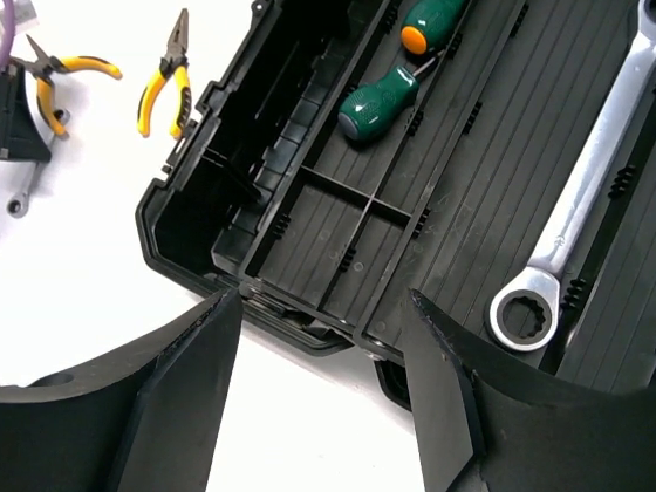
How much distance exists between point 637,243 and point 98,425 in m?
0.271

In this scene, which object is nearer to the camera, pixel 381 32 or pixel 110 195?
pixel 381 32

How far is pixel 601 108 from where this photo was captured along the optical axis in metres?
0.260

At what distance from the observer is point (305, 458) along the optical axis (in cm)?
43.7

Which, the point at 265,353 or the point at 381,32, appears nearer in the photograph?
the point at 381,32

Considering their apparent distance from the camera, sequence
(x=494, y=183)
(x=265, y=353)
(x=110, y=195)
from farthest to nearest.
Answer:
(x=110, y=195) → (x=265, y=353) → (x=494, y=183)

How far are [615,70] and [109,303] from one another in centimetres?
49.8

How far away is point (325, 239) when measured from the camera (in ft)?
1.093

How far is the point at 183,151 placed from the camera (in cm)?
39.8

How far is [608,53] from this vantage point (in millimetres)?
266

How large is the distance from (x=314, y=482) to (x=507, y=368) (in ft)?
1.326

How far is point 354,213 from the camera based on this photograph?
1.090 feet

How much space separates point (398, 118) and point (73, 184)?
1.319 feet

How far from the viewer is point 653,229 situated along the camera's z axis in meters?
0.244

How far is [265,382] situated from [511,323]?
28.1 cm

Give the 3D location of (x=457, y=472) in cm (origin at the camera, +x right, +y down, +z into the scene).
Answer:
(2.3, 4.1, 8.2)

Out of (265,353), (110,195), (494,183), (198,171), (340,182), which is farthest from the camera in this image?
(110,195)

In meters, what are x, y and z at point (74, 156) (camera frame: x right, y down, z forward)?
(-0.299, -0.106, 0.545)

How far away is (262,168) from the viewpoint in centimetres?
49.8

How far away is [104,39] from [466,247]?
21.28 inches

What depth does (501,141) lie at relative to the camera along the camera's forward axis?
0.265 m

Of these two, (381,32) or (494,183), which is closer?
(494,183)

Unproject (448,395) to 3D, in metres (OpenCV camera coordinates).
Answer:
(0.024, 0.029, 0.090)
